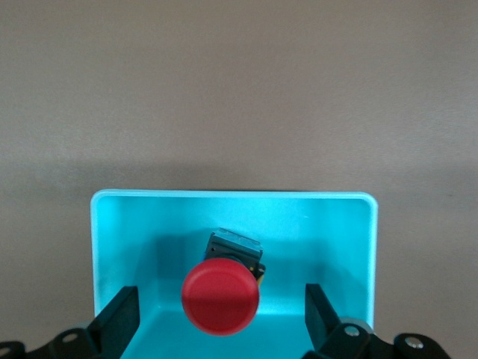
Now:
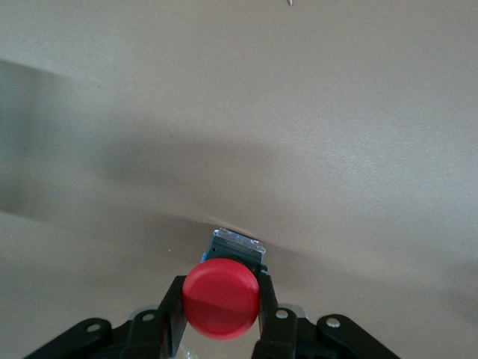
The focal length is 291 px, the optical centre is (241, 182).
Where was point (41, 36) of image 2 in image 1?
[380, 162]
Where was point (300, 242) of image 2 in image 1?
out of view
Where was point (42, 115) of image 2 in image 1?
[387, 236]
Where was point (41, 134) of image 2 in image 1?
[388, 254]
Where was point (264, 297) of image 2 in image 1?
on the gripper
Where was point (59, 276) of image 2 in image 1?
out of view
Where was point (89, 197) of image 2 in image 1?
[445, 305]
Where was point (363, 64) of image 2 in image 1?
out of view
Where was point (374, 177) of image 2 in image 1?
out of view
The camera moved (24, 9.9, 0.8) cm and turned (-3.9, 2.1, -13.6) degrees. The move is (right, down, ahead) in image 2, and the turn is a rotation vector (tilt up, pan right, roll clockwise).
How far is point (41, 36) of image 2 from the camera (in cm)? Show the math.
Same point in image 1: (380, 162)
Lens distortion: small
With the camera's turn undone = (380, 162) rotated by (3.9, -2.1, 13.6) degrees = (371, 174)
Disparity in x = 371 − 41 = 330 px
Pixels from centre = 371 − 241 = 130 px
Depth = (focal length × move right − pixels from centre × move ahead) ÷ disparity = (291 × 24 − 130 × 0.8) ÷ 330 = (6984 − 104) ÷ 330 = 6880 ÷ 330 = 20.8 cm
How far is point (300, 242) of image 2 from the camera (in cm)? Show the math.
Same point in image 1: out of view, so can't triangulate
Depth by eye ≈ 22.0 cm
